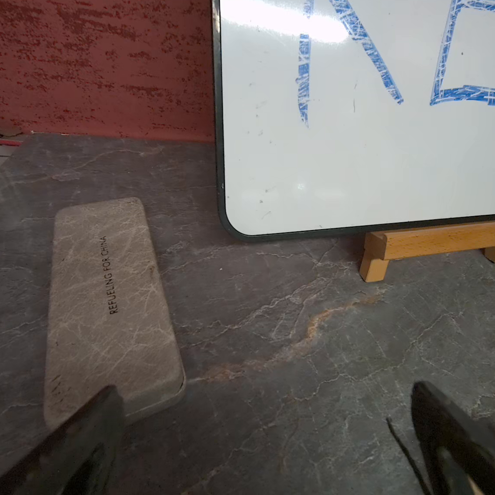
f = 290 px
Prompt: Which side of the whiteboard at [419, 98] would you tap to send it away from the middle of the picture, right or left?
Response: left

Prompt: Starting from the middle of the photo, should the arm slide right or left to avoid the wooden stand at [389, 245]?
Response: left

